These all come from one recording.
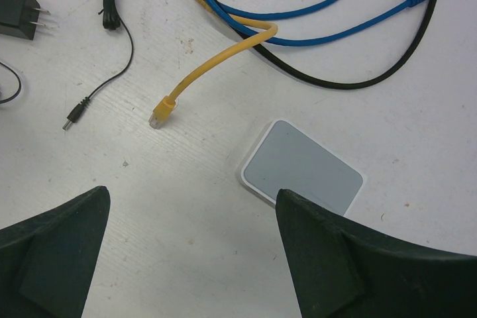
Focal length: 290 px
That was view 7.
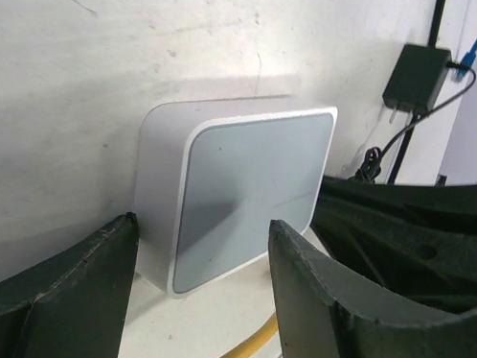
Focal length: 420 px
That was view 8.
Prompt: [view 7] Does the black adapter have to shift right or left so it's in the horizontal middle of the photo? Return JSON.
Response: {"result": "right"}

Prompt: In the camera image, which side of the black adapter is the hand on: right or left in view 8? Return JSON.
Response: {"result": "left"}

